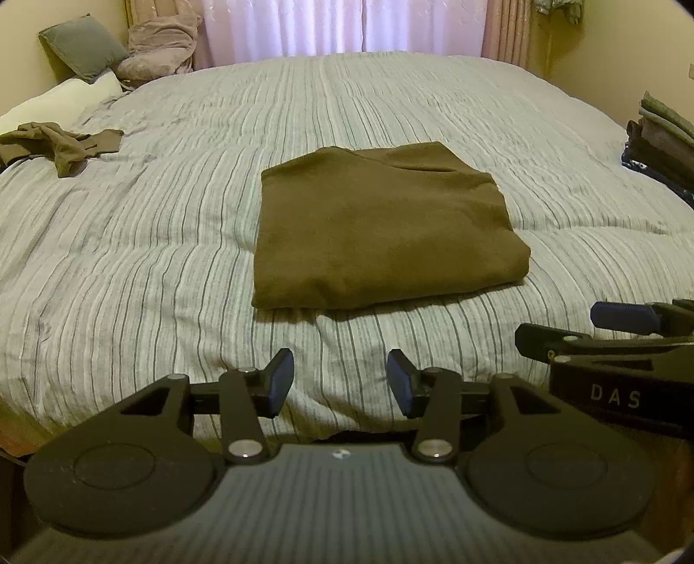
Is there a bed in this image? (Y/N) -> Y
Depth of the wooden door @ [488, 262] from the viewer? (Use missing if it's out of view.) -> missing
